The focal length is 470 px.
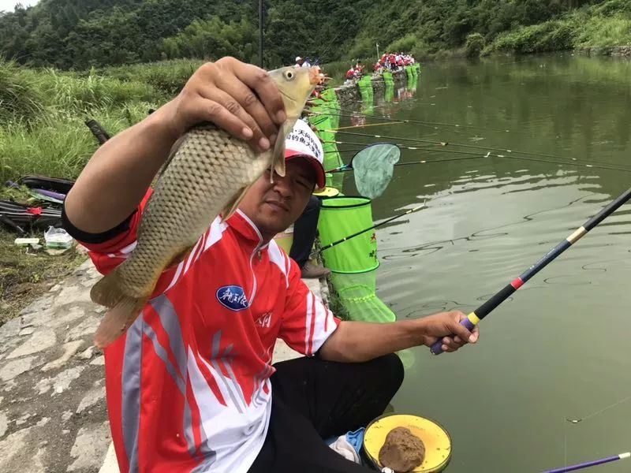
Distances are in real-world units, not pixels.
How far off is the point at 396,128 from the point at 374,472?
13564 millimetres

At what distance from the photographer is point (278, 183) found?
2.02 m

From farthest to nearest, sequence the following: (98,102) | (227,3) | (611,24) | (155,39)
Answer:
(155,39) > (227,3) > (611,24) > (98,102)

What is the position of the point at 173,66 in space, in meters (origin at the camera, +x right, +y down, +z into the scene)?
(-5.43, -6.48, 17.95)

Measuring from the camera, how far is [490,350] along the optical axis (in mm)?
3832

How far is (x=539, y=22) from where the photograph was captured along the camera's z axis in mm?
50469

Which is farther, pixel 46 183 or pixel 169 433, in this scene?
pixel 46 183

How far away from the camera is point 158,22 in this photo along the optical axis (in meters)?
55.4

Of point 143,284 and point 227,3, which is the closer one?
point 143,284

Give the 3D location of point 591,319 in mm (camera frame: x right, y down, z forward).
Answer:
(2391, 722, 4086)

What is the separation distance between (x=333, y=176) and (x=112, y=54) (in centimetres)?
4829

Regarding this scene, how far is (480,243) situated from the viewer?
5.80m

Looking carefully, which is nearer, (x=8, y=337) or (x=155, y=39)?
(x=8, y=337)

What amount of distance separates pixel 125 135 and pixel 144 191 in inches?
6.2

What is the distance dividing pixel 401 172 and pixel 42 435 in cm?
803

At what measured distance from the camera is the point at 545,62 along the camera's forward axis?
104ft

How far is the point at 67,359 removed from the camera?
340 cm

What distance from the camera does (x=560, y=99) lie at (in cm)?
1523

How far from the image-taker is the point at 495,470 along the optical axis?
2.76m

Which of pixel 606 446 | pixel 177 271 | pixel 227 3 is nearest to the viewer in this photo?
pixel 177 271

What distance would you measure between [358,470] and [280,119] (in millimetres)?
1554

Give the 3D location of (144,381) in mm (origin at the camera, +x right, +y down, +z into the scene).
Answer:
(-575, 490, 1585)

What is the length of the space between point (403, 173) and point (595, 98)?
903cm
